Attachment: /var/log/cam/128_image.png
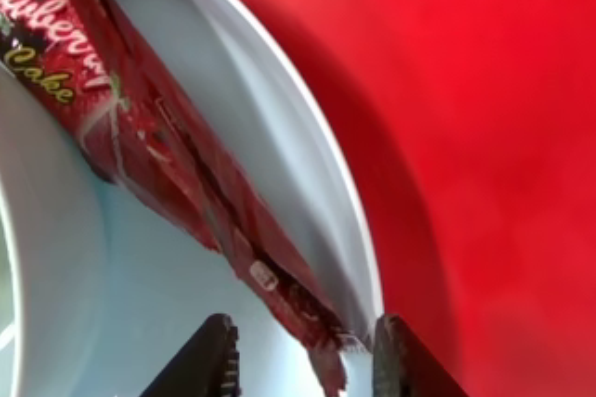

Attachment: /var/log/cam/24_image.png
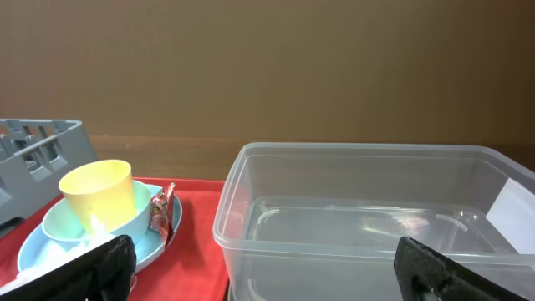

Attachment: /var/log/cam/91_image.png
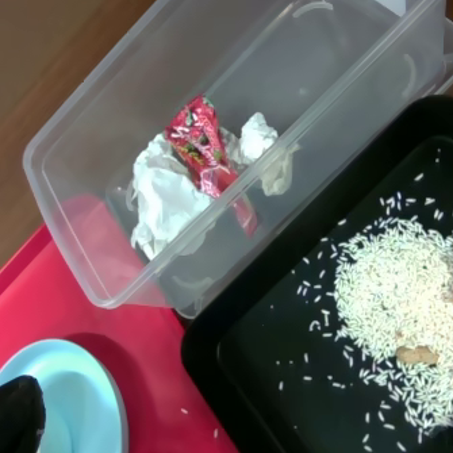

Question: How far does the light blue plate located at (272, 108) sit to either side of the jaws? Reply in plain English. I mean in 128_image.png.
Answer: It's 0.7 cm to the left.

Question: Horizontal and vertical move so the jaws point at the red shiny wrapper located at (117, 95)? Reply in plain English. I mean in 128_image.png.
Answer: Move 3.4 cm to the left and 3.1 cm up.

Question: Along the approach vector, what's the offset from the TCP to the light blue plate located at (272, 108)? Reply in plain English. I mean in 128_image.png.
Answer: 3.8 cm along the approach axis.

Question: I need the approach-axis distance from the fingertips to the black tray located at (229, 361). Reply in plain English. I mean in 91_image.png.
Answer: The black tray located at (229, 361): 20.4 cm.

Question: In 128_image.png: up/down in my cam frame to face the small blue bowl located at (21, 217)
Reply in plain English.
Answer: Go up to aim at the small blue bowl located at (21, 217).

